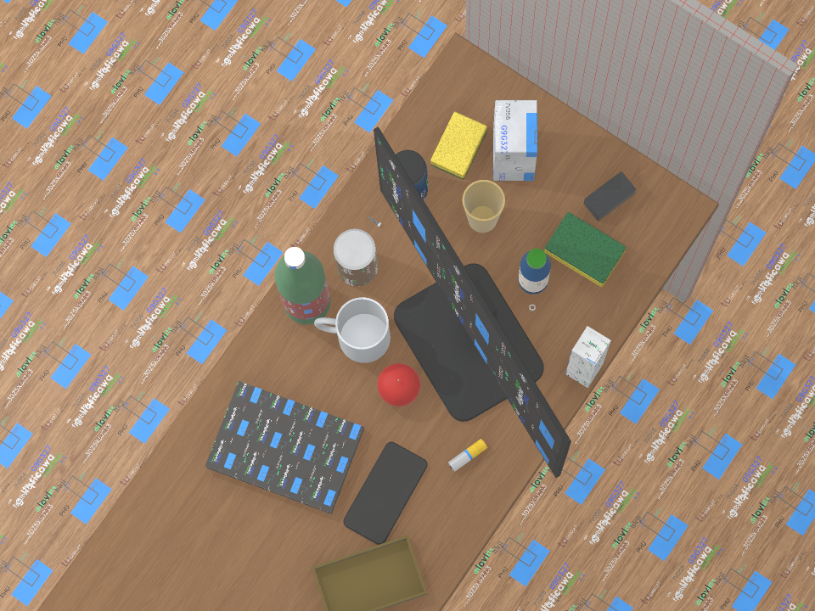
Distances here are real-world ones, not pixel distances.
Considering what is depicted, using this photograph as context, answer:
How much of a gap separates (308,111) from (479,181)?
1128 mm

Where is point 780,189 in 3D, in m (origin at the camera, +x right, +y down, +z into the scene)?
(0.754, -0.234, 4.556)

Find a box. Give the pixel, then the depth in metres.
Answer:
(609, 196), 3.621 metres

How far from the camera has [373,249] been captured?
11.542ft

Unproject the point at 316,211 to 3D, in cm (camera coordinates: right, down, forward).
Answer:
(-18.5, -19.0, 456.4)

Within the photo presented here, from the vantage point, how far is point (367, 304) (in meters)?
3.544

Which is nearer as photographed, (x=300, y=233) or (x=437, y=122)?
(x=437, y=122)

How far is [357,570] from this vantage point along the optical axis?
352.6cm

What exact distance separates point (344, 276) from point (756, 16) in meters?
1.444

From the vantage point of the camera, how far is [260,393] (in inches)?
140.66

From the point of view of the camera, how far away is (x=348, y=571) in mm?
3526

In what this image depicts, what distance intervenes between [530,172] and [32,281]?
1.339 meters

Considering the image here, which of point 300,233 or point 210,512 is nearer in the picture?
point 210,512

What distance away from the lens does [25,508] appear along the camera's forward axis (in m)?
4.442

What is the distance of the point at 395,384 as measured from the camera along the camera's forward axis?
11.579 feet

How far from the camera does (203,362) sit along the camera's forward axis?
14.764 ft

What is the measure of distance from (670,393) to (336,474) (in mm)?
1126
